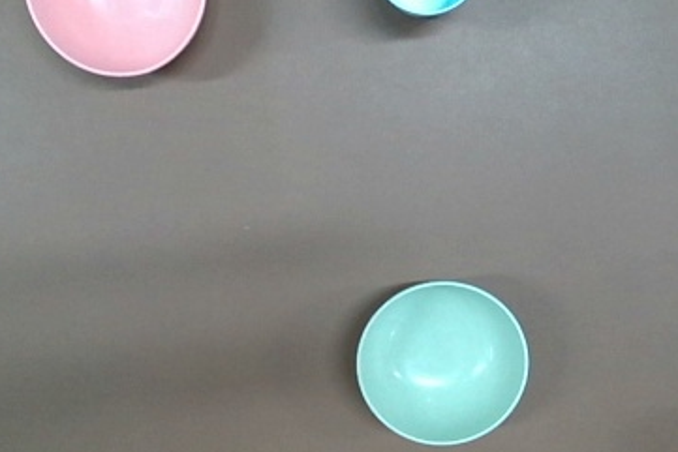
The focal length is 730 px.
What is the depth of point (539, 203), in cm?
60.1
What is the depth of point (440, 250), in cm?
61.0
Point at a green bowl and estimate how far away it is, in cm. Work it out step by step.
Position in the image: (442, 349)
Opposite edges: (383, 422), (501, 304)
Apparent size = √((501 − 383)² + (422 − 304)²) = 167 px
True size ≈ 13.6 cm
Distance from the camera = focal length × true size / apparent size = 730 × 13.6 / 167 = 59.4 cm
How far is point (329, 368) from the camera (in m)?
0.630
